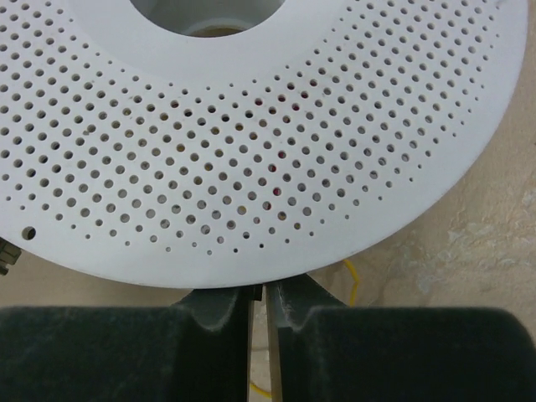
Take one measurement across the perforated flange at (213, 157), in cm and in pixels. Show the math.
Physical span ≈ 6.4 cm
Opposite edges: (213, 38), (213, 286)
Apparent span = 286 - 38 = 248 px
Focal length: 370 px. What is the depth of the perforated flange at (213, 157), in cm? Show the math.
Distance from the camera = focal length × physical span / apparent span = 370 × 6.4 / 248 = 9.5 cm
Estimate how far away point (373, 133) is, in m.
0.092
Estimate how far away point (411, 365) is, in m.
0.031
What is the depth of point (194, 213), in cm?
8.7
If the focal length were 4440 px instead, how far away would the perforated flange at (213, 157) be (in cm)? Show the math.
Distance from the camera = focal length × physical span / apparent span = 4440 × 6.4 / 248 = 114.6 cm
